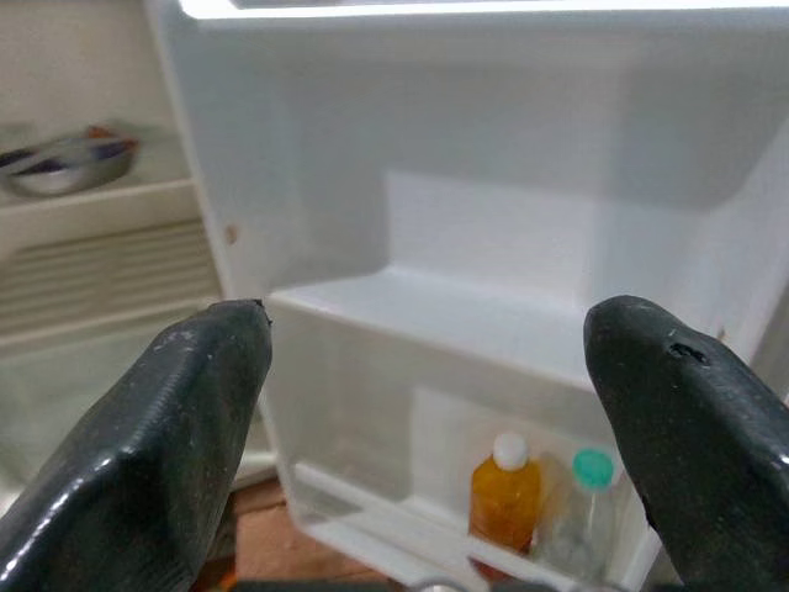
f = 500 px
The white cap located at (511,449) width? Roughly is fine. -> For the white cap located at (511,449), the width is 3 cm.
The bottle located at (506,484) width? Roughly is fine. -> For the bottle located at (506,484), the width is 7 cm.
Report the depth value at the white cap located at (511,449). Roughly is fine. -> The depth of the white cap located at (511,449) is 47 cm.
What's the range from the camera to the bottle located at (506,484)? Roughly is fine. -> The depth of the bottle located at (506,484) is 48 cm.
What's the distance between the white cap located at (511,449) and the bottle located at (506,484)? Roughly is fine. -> From the white cap located at (511,449) to the bottle located at (506,484) it is 4 cm.
